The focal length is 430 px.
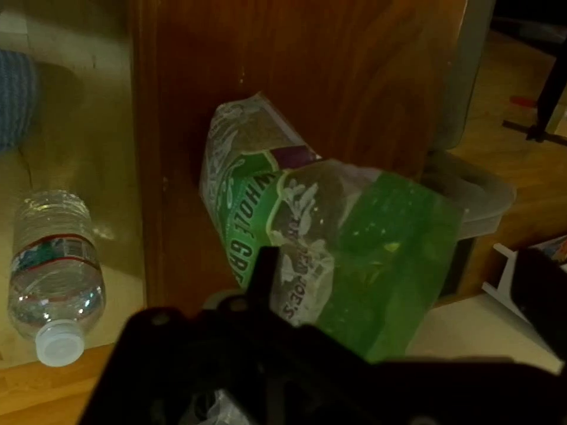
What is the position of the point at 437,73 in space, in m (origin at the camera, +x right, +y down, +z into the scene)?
(0.143, -0.129, 0.392)

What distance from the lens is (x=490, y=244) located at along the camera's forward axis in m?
1.985

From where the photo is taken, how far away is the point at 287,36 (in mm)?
320

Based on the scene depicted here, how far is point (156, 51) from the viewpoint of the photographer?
11.38 inches

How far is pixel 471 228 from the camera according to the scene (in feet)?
3.332

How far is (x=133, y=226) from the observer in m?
0.493

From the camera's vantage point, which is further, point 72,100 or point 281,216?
point 72,100

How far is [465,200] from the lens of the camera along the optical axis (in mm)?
1003

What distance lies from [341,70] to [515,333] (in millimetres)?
2016

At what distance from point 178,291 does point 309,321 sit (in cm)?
21.3

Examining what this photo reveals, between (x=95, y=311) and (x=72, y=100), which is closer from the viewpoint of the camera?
(x=95, y=311)

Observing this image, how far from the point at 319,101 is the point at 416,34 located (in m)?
0.105

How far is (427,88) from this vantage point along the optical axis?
1.294 ft

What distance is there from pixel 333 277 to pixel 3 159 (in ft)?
1.224

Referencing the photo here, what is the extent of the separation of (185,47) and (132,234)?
26.4 centimetres

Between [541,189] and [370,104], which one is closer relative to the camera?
[370,104]

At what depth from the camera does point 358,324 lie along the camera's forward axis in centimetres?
17.1

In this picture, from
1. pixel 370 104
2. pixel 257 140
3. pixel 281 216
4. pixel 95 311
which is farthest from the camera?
pixel 370 104

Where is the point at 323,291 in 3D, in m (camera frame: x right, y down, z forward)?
(0.017, 0.033, 0.179)

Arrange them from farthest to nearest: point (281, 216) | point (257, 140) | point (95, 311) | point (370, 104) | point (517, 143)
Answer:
1. point (517, 143)
2. point (370, 104)
3. point (95, 311)
4. point (257, 140)
5. point (281, 216)

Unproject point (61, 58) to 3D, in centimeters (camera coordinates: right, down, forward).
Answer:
(-19.4, -13.5, 39.6)

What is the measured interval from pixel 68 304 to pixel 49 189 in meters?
0.170

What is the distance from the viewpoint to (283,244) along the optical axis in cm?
18.6
